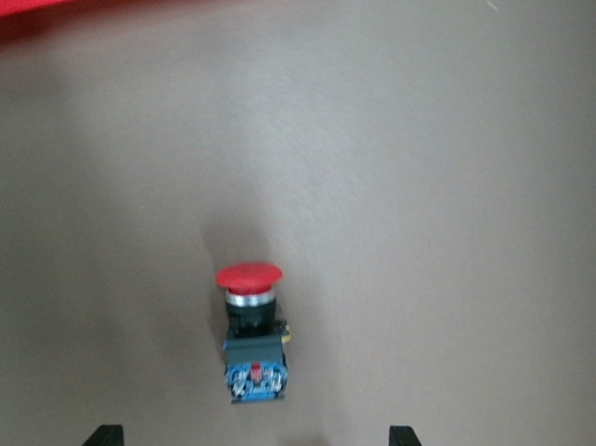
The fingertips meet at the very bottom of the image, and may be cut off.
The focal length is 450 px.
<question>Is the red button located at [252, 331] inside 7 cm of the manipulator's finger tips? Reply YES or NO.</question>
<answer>NO</answer>
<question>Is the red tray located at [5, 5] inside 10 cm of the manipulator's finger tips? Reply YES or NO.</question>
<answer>NO</answer>
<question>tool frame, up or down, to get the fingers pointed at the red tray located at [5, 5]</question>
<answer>up</answer>
